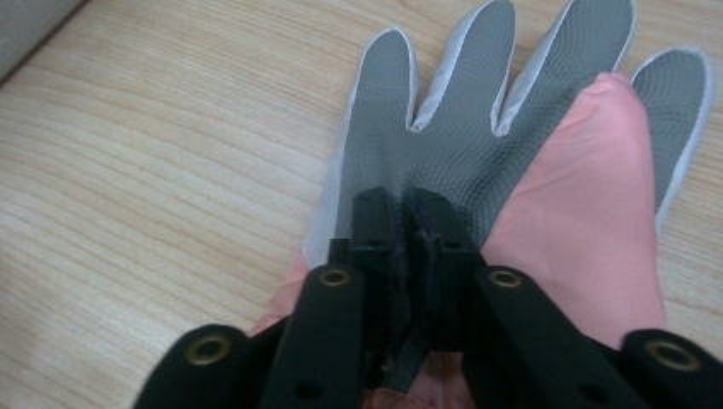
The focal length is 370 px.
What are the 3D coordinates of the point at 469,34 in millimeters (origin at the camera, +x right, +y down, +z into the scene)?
(40, -62, 135)

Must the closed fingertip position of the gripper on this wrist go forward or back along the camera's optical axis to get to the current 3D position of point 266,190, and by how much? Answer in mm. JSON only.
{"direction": "forward", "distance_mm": 31}

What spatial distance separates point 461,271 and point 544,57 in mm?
87

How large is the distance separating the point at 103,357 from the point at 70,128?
100 mm

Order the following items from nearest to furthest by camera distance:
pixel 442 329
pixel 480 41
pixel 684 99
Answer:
1. pixel 442 329
2. pixel 684 99
3. pixel 480 41

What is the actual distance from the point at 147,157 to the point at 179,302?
6.4 centimetres

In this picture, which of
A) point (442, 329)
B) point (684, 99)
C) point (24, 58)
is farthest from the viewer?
point (24, 58)

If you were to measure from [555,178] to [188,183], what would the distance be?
13.0 cm

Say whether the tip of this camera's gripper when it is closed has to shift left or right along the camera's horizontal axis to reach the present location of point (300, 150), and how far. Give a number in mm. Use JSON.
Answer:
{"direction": "left", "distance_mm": 33}

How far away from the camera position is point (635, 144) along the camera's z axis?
0.095 metres

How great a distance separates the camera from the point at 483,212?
0.334ft

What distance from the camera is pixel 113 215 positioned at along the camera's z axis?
0.143 meters

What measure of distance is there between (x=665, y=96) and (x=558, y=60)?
0.103 ft

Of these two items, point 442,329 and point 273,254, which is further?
point 273,254

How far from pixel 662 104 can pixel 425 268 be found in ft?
0.288

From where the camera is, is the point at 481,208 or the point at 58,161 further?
the point at 58,161

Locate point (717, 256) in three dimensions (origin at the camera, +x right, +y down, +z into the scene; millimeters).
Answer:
(121, 18, 125)

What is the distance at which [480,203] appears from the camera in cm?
10.5

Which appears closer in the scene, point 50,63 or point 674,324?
point 674,324

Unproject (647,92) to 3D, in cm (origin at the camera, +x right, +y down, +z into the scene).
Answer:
(8.5, -3.3, 10.9)

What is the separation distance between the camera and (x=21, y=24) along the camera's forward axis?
6.60 inches

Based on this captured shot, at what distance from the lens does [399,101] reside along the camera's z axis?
13.1 cm

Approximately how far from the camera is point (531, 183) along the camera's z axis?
10.0cm

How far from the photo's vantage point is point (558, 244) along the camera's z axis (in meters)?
0.092

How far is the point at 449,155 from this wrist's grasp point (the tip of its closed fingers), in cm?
3.0

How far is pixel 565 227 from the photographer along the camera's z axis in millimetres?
93

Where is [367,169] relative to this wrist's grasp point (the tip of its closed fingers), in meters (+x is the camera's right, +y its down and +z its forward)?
(-0.007, -0.017, 0.003)
